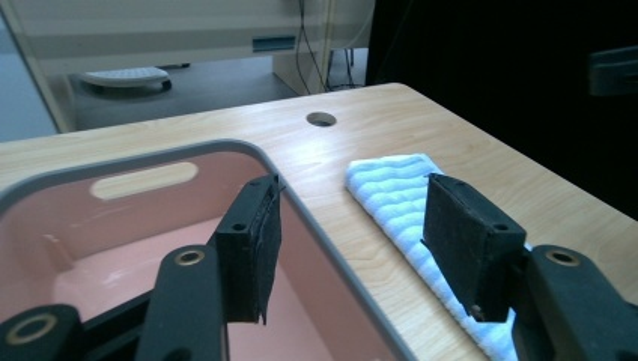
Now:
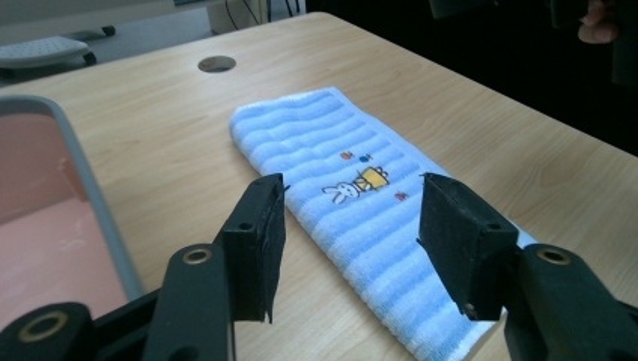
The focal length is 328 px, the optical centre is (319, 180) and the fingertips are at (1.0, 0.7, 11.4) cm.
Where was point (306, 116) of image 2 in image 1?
[405, 175]
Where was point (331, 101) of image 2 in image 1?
[423, 165]
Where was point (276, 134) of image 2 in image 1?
[384, 187]
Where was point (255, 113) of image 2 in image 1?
[367, 168]
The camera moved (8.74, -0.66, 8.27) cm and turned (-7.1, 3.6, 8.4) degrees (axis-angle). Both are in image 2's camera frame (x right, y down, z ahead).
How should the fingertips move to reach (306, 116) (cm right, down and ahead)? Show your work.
Same point in image 1: (405, 175)
Lens distortion: small
Corrected for the turn = (405, 175) rotated by (7.1, -3.6, -8.4) degrees = (380, 124)
Parallax in x = 380 - 306 = 74 px
Pixels from centre = 380 - 319 = 61 px
Depth = (focal length * move right - pixels from centre * move ahead) / parallax = (328 * 8.74 - 61 * 8.27) / 74 = (2866.72 - 504.47) / 74 = 2362.25 / 74 = 31.9 cm
Right of the camera = (x - centre x) * depth / focal length = (306 - 319) * 31.9 / 328 = -1.3 cm
Down from the camera = (y - centre y) * depth / focal length = (116 - 180) * 31.9 / 328 = -6.2 cm
Offset = (right, down, depth) - fingertips = (-1.3, -6.2, 31.9) - (1.0, 0.7, 11.4) = (-2.3, -6.9, 20.5) cm
Would closing now pinch that exact spot? no
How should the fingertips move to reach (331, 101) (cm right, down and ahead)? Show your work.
Same point in image 1: (423, 165)
Lens distortion: small
Corrected for the turn = (423, 165) rotated by (7.1, -3.6, -8.4) degrees = (396, 111)
Parallax in x = 396 - 331 = 65 px
Pixels from centre = 396 - 319 = 77 px
Depth = (focal length * move right - pixels from centre * move ahead) / parallax = (328 * 8.74 - 77 * 8.27) / 65 = (2866.72 - 636.79) / 65 = 2229.93 / 65 = 34.3 cm
Right of the camera = (x - centre x) * depth / focal length = (331 - 319) * 34.3 / 328 = 1.3 cm
Down from the camera = (y - centre y) * depth / focal length = (101 - 180) * 34.3 / 328 = -8.3 cm
Offset = (right, down, depth) - fingertips = (1.3, -8.3, 34.3) - (1.0, 0.7, 11.4) = (0.3, -9.0, 22.9) cm
Would closing now pinch that exact spot? no
